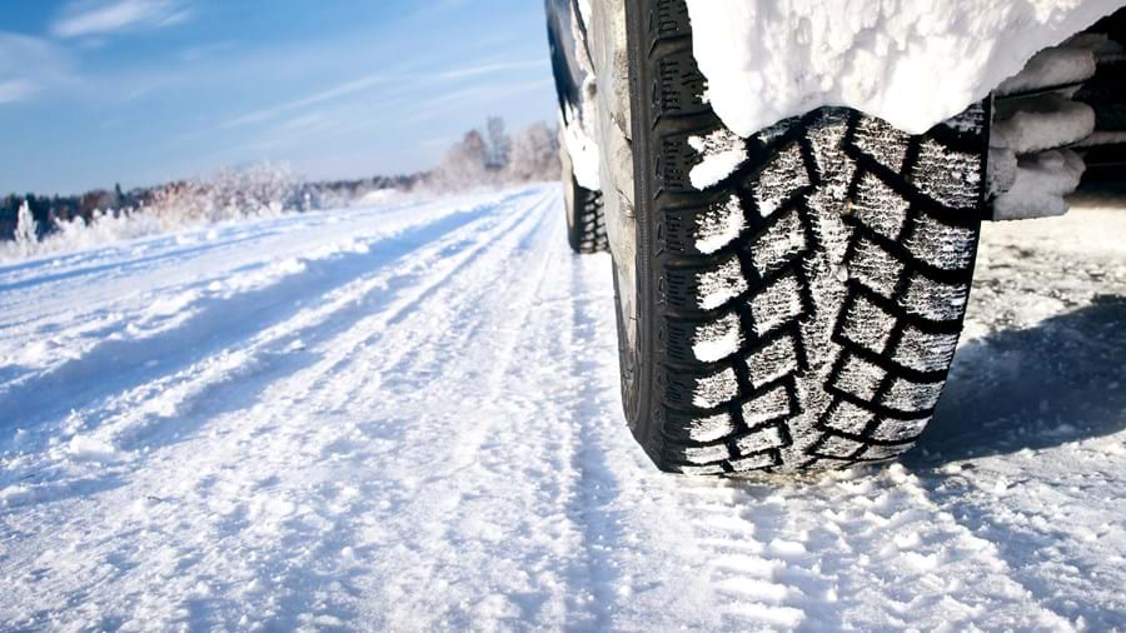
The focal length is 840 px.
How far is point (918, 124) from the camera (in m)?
1.339
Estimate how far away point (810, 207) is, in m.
1.399
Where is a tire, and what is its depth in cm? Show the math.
Pixel: (584, 219)
Edges: (573, 177), (591, 253)
Apparent span = √((591 − 573)² + (253 − 177)²) = 78 px
Actual span ≈ 42.0 cm
Depth = focal length × actual span ÷ apparent span = 840 × 42.0 ÷ 78 = 452.3 cm
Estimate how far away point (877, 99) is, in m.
1.342
